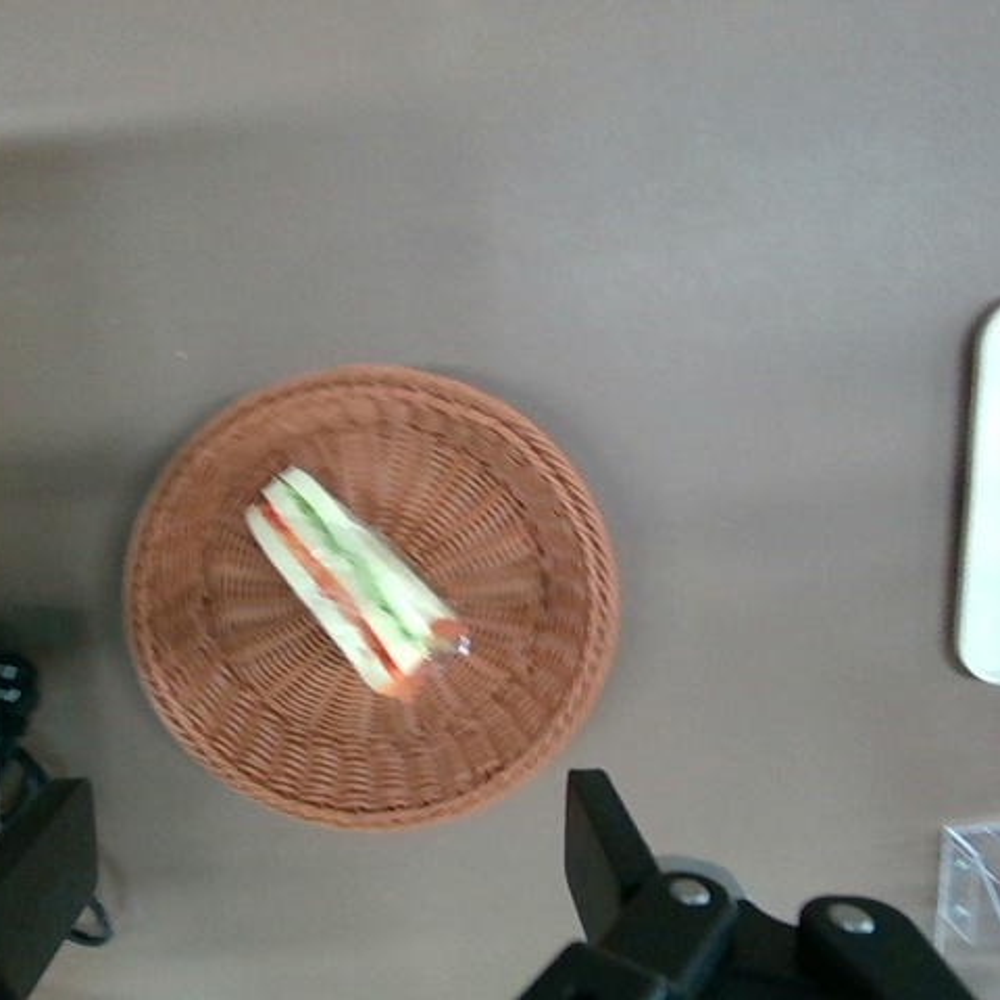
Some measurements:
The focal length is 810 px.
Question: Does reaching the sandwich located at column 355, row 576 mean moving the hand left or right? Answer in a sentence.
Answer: With the gripper as reference, the sandwich located at column 355, row 576 sits to the left.

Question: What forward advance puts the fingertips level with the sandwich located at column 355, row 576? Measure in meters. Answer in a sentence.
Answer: The axial distance from the jaws to the sandwich located at column 355, row 576 is 0.273 meters.

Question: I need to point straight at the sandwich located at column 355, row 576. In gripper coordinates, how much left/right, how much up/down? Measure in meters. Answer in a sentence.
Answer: The alignment correction needed for the sandwich located at column 355, row 576 in the gripper's own frame is 0.034 meters left and 0.028 meters down.

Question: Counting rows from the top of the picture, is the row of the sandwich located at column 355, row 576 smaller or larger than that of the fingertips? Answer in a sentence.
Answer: The row number is smaller for the sandwich located at column 355, row 576.

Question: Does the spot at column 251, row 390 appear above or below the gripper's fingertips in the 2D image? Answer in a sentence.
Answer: In the 2D image, the spot at column 251, row 390 is above the gripper's fingertips.

